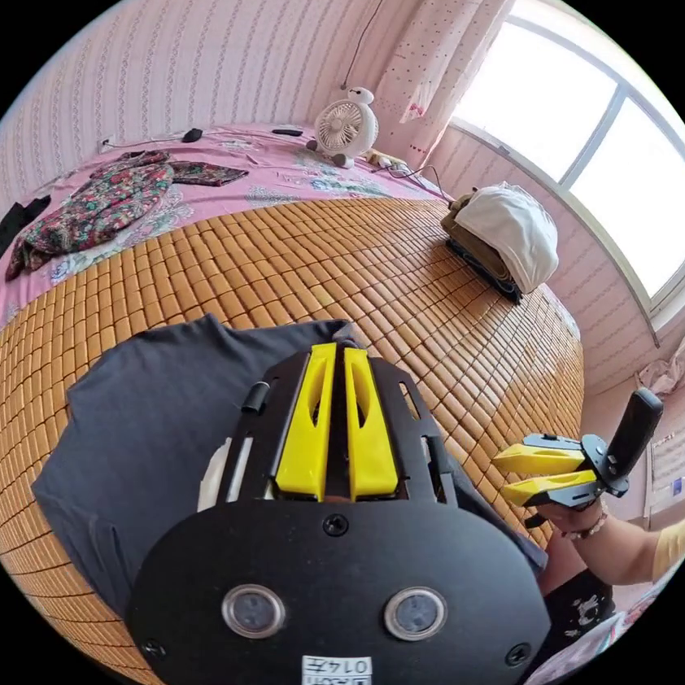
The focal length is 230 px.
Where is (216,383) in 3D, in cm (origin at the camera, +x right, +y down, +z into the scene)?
(-12.7, 4.1, 20.8)

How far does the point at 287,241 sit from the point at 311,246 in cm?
4.3

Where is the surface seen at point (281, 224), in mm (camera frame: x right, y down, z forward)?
(-114, -218, 384)

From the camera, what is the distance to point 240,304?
0.272 meters

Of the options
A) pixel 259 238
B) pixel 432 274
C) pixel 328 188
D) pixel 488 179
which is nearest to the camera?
pixel 259 238

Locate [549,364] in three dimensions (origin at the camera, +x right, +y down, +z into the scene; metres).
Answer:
(0.507, 0.054, 0.421)

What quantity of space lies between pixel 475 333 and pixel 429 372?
15.6 centimetres

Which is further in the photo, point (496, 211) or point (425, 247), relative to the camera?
point (425, 247)

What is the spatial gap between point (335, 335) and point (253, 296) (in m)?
0.120

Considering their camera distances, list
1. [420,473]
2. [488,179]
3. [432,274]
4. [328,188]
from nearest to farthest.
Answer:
[420,473] < [432,274] < [328,188] < [488,179]

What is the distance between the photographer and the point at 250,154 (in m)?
0.567

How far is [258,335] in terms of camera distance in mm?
249

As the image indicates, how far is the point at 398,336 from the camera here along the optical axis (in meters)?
0.319

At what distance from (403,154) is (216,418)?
1736 mm

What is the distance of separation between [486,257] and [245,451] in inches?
22.92

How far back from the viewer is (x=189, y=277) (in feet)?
0.883

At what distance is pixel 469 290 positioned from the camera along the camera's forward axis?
0.452 metres

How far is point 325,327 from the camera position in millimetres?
282

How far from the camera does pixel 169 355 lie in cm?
20.4

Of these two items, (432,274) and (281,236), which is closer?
(281,236)

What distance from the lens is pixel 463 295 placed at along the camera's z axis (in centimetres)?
43.3

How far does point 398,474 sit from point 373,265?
37.5 centimetres
